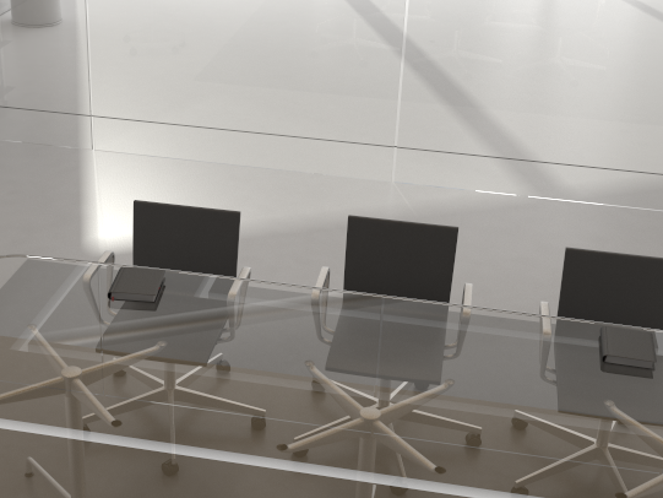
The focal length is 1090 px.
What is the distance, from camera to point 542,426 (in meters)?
3.12

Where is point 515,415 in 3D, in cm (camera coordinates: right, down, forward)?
(53, 48, 317)

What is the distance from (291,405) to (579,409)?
0.84 metres

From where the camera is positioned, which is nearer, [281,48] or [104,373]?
[104,373]

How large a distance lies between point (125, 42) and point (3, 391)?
12.0ft

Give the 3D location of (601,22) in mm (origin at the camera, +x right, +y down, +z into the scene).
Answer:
(1465, -1230, 5909)

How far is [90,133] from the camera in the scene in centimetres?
668

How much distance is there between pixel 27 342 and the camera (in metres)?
3.37

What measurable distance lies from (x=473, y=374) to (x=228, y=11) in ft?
11.5

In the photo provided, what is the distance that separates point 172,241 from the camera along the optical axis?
4189mm

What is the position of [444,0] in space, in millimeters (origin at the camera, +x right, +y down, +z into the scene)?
(622, -1372, 5985)

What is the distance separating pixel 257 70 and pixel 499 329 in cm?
319

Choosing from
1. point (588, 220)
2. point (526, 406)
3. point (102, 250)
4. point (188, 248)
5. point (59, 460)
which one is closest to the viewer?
point (59, 460)

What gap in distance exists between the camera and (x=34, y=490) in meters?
2.76

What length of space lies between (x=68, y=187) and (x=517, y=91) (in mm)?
2624

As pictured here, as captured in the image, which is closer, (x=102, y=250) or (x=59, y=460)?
(x=59, y=460)

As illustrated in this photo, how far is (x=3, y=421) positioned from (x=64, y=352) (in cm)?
37

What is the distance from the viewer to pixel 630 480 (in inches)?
115

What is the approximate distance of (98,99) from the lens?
6576mm

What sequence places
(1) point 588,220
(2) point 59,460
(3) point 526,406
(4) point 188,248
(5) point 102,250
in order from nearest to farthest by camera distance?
(2) point 59,460
(3) point 526,406
(4) point 188,248
(5) point 102,250
(1) point 588,220

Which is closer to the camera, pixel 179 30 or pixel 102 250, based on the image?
pixel 102 250

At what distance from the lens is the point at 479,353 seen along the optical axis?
345cm

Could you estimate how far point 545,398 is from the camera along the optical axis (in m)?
3.25
